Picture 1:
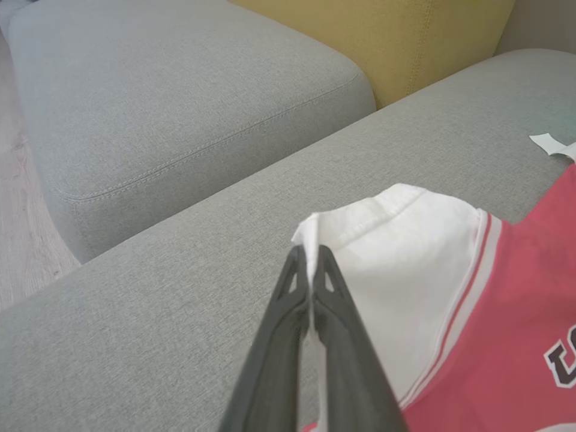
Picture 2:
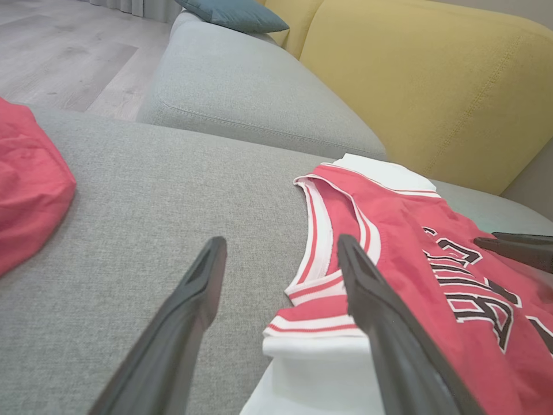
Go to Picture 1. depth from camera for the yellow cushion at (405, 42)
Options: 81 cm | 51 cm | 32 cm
51 cm

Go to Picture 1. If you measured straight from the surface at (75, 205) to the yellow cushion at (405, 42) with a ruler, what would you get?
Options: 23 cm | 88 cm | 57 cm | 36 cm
57 cm

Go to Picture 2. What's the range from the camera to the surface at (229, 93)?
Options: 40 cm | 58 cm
58 cm

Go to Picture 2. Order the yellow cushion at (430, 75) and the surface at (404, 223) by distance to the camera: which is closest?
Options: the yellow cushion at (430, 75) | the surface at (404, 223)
the surface at (404, 223)

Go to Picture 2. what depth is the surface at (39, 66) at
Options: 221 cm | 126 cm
126 cm

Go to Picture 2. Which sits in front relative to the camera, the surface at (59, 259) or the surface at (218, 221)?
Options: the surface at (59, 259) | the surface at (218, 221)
the surface at (59, 259)

